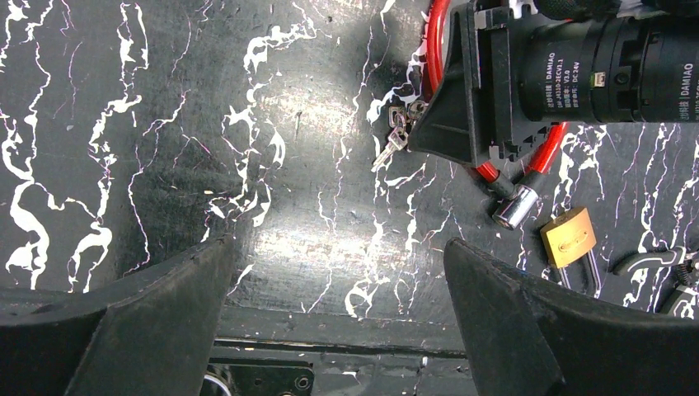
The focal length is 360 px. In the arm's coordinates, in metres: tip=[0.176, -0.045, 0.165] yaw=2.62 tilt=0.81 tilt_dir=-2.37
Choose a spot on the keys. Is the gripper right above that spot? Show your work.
Keys: at (396, 136)
Going straight down, the gripper lands at: (288, 202)
Offset right in the picture ≈ 0.095 m
Offset up in the picture ≈ 0.057 m
Picture right, in the arm's axes = (cos(yaw), sin(yaw)) = (cos(2.62), sin(2.62)) = (-0.867, 0.498)
Picture up, in the arm's axes = (-sin(yaw), cos(yaw)) = (-0.498, -0.867)
Move = offset right × picture right + offset up × picture up = 0.095 × (-0.867, 0.498) + 0.057 × (-0.498, -0.867) = (-0.111, -0.002) m
New position = tip + move = (0.176, -0.045) + (-0.111, -0.002) = (0.065, -0.047) m
Length of the move = √((-0.111)² + (-0.002)²) = 0.111 m
Lined up (within 0.02 m)? 0.111 ≥ 0.02, so no
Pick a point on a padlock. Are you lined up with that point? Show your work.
Padlock: at (568, 236)
Going straight down, the gripper lands at: (288, 202)
Offset right in the picture ≈ 0.285 m
Offset up in the picture ≈ -0.040 m
Picture right, in the arm's axes = (cos(yaw), sin(yaw)) = (cos(2.62), sin(2.62)) = (-0.867, 0.498)
Picture up, in the arm's axes = (-sin(yaw), cos(yaw)) = (-0.498, -0.867)
Move = offset right × picture right + offset up × picture up = 0.285 × (-0.867, 0.498) + (-0.040) × (-0.498, -0.867) = (-0.227, 0.177) m
New position = tip + move = (0.176, -0.045) + (-0.227, 0.177) = (-0.051, 0.132) m
Length of the move = √((-0.227)² + 0.177²) = 0.288 m
Lined up (within 0.02 m)? 0.288 ≥ 0.02, so no
